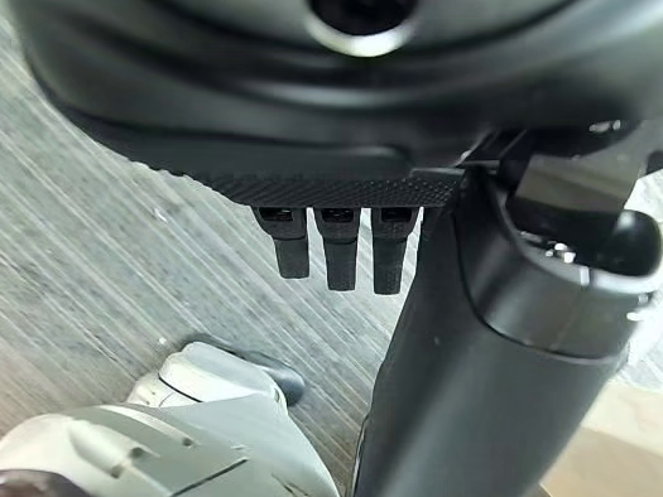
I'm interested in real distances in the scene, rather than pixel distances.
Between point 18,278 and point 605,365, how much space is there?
63.7cm

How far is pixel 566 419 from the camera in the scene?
0.06 meters

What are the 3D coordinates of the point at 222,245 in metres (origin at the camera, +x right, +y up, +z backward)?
(-0.152, 0.003, -0.560)

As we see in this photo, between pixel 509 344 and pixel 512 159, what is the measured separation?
28 millimetres

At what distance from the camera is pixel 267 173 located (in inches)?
2.45

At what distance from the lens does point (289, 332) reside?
1.862 ft

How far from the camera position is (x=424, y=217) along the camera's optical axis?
0.328 feet

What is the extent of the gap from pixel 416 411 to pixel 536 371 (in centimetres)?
2.4

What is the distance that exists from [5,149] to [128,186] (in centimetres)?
13.9

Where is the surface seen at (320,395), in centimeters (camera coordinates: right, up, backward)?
(-1.8, -22.4, -57.5)

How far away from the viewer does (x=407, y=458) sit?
72 mm

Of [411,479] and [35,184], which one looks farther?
[35,184]

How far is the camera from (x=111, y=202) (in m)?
0.54

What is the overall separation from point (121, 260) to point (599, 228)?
579mm

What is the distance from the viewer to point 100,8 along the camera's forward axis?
0.04m

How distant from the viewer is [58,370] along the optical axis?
52.7 cm

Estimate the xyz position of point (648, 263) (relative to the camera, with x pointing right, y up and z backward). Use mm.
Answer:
(46, -2, -51)

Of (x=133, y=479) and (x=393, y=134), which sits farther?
(x=133, y=479)

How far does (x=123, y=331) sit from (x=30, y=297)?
0.11 m

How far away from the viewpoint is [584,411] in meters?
0.06

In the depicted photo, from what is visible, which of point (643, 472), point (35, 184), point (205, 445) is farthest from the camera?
point (35, 184)

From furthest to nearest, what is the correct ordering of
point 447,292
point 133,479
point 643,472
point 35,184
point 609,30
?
point 35,184 > point 643,472 > point 133,479 > point 447,292 > point 609,30
